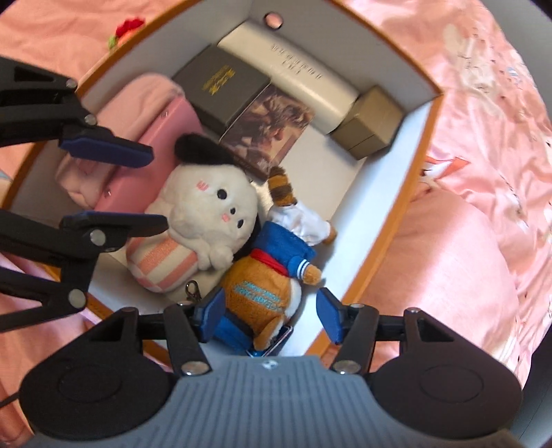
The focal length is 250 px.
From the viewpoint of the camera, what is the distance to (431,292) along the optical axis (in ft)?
0.578

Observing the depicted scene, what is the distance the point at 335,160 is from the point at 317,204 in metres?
0.054

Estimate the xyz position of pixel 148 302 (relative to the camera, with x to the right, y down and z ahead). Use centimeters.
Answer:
(-8.8, 5.0, 16.4)

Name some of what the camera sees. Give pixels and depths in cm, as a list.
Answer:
- brown plush [266, 293]: 17.7 cm

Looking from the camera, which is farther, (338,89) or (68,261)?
(338,89)

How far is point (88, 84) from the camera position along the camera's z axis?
4.36 inches

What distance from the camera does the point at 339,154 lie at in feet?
0.872

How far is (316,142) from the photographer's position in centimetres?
26.0

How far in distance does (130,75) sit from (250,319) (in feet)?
0.652

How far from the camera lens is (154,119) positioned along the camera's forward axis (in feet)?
0.516

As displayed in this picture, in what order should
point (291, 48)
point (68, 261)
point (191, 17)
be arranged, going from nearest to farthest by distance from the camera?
1. point (68, 261)
2. point (191, 17)
3. point (291, 48)

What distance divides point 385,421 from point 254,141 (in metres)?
0.223

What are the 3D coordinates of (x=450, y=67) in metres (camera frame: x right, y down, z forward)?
(0.296, -0.273, 0.287)

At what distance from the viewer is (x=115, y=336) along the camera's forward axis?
0.229 ft

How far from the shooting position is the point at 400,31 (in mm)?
258

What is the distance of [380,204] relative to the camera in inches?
7.14

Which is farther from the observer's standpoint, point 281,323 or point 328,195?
point 328,195

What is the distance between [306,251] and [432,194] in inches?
6.75
